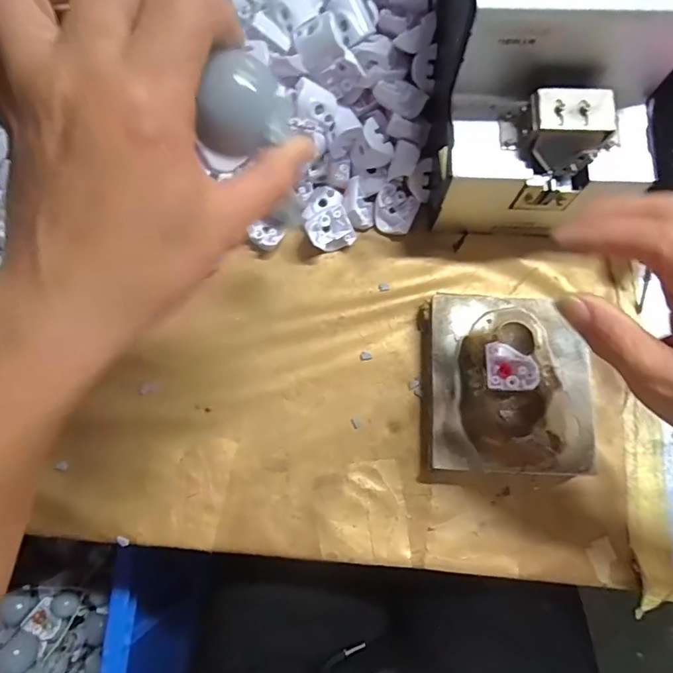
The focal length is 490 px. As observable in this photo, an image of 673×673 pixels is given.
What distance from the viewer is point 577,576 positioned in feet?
1.02

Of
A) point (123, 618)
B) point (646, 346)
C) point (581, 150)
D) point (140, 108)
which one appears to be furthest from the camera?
point (123, 618)

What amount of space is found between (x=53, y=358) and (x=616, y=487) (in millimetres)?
333

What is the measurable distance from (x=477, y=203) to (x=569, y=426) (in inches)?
6.57

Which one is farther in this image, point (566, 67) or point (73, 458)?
point (73, 458)

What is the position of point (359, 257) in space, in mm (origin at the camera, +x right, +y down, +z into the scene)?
(17, -60, 367)

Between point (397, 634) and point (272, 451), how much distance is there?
0.20 m

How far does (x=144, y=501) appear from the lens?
325 millimetres

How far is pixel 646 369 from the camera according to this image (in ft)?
0.63

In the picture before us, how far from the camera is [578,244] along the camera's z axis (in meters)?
0.20

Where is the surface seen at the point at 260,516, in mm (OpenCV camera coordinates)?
(-50, 119, 323)

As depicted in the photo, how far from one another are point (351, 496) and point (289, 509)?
0.04 metres

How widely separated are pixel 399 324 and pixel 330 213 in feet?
0.31

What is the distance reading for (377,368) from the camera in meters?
0.34

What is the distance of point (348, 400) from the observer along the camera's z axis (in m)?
0.34

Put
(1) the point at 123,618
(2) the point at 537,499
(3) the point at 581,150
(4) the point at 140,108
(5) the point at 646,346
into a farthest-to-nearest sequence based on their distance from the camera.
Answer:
1. (1) the point at 123,618
2. (2) the point at 537,499
3. (3) the point at 581,150
4. (5) the point at 646,346
5. (4) the point at 140,108

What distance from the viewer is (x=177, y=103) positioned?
0.14m

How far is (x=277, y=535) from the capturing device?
0.32 metres

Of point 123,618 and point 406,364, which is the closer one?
point 406,364

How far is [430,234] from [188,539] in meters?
0.27

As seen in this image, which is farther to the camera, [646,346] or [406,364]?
[406,364]

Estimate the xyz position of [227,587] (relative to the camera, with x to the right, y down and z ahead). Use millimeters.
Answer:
(-86, 198, 385)

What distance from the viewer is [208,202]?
16.1 cm
